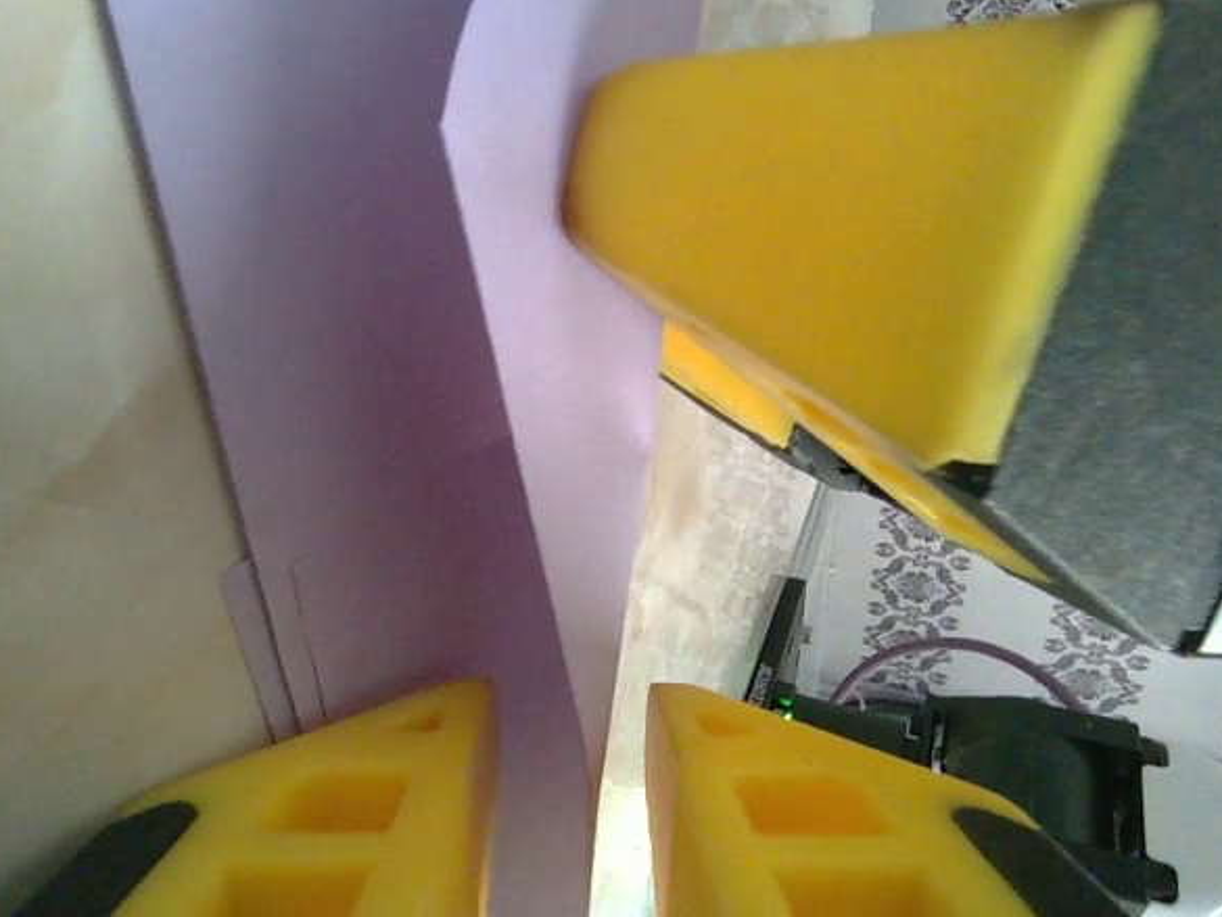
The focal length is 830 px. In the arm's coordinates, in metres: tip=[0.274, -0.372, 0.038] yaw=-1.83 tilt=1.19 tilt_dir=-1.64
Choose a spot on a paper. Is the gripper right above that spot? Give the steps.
Paper: at (289, 44)
Spot straight below the gripper: (407, 679)
Offset right in the image ≈ -0.018 m
Offset up in the image ≈ 0.070 m
Image right, in the arm's axes = (cos(yaw), sin(yaw)) = (cos(-1.83), sin(-1.83)) = (-0.256, -0.967)
Image up, in the arm's axes = (-sin(yaw), cos(yaw)) = (0.967, -0.256)
Move = offset right · image right + offset up · image up = -0.018 · (-0.256, -0.967) + 0.070 · (0.967, -0.256) = (0.072, -0.001) m
Target = tip + move = (0.274, -0.372) + (0.072, -0.001) = (0.346, -0.373) m
Distance to move = √(0.072² + (-0.001)²) = 0.072 m
Lined up (within 0.02 m)? 0.072 ≥ 0.02, so no
